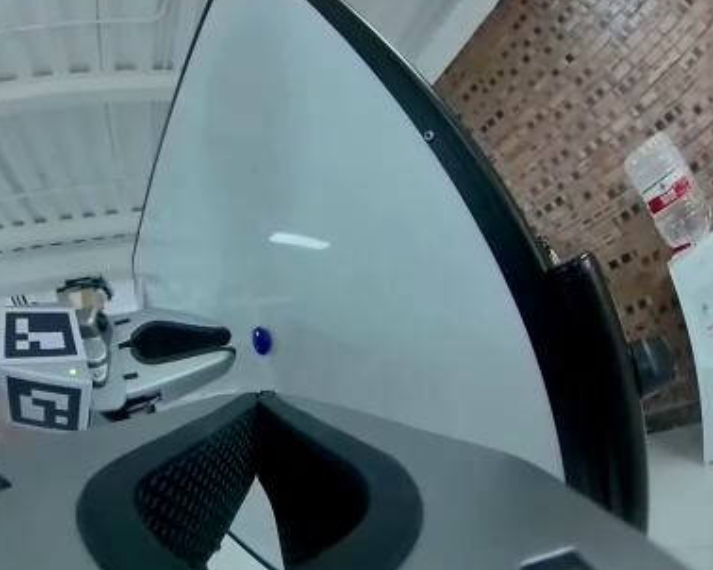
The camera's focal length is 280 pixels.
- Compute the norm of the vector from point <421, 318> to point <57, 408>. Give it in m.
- 0.257 m.
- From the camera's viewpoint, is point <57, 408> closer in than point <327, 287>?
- Yes.
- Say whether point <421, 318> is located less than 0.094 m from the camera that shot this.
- No.
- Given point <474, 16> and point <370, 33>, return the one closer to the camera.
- Point <370, 33>.
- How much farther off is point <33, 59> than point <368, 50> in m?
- 0.442 m.
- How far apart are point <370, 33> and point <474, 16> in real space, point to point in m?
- 2.466 m.
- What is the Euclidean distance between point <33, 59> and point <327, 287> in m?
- 2.311 m.
